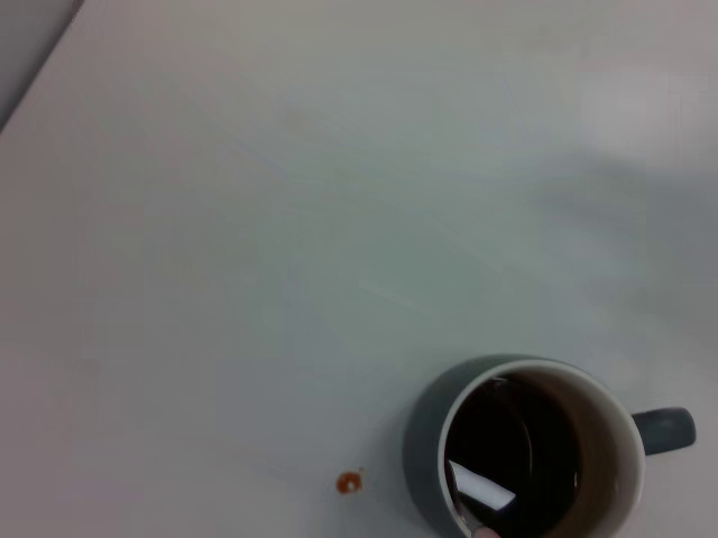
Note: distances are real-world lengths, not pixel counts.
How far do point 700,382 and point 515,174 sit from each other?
142 millimetres

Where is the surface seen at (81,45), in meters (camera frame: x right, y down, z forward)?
(-0.149, -0.126, 0.382)

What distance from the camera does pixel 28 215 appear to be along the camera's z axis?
36.1cm

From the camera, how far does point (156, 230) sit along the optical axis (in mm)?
361

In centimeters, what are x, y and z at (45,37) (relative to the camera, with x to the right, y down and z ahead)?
(-16.7, -12.8, 37.7)

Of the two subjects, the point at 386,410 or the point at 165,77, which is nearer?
the point at 386,410

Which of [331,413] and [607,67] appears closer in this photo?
[331,413]

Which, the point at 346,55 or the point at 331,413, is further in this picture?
the point at 346,55

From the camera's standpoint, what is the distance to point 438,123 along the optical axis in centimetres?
37.8

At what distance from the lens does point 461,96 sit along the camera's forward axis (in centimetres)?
38.1

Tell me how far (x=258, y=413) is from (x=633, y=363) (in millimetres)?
191

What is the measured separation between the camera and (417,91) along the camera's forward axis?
382 mm

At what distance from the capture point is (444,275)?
359mm

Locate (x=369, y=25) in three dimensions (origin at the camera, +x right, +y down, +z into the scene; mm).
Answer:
(10, -140, 390)

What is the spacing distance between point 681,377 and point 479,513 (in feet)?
0.41

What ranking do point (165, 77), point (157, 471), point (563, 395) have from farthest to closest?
point (165, 77)
point (157, 471)
point (563, 395)

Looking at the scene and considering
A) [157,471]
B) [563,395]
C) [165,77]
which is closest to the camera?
[563,395]

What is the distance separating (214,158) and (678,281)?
253 mm

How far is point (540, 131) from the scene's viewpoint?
1.238 feet

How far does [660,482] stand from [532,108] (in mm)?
205

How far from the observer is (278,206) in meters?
0.36

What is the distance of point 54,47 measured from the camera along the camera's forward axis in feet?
1.26

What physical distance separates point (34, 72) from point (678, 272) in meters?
0.36
